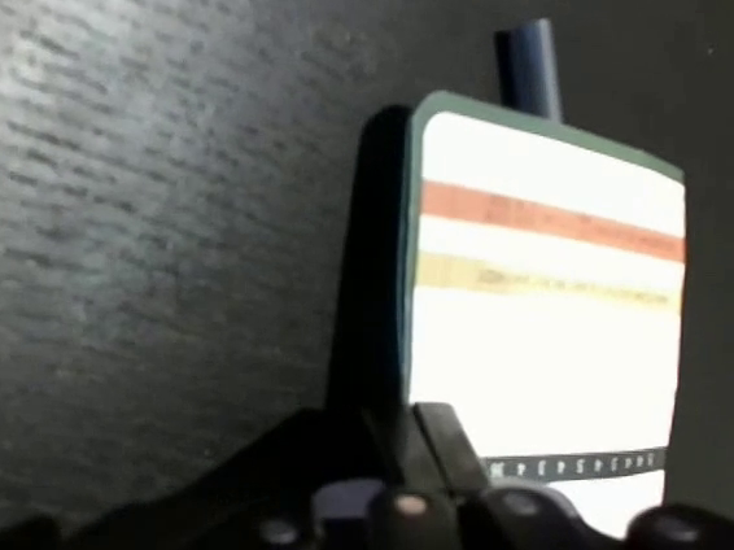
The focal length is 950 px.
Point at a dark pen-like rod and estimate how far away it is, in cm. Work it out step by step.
Location: (536, 70)
Opposite edges: (521, 23), (532, 114)
Apparent span = sqrt((532 - 521)^2 + (114 - 23)^2) = 92 px
True span: about 1.8 cm
Depth = focal length * true span / apparent span = 950 * 1.8 / 92 = 18.6 cm
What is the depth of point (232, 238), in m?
0.162
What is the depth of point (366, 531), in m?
0.124
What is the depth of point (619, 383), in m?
0.213
